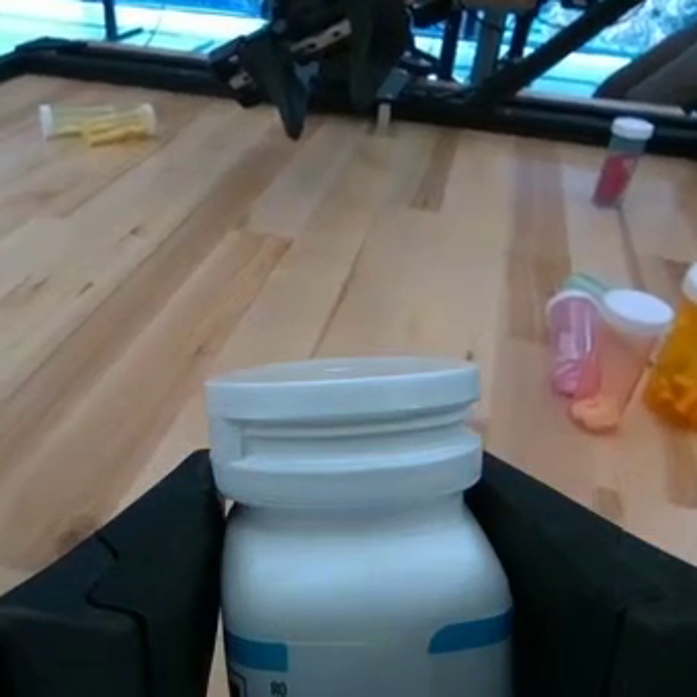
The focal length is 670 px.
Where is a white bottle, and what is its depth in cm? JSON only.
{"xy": [363, 585], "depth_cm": 7.7}
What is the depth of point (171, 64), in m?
0.75
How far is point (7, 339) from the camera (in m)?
0.34
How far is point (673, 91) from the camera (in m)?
2.09
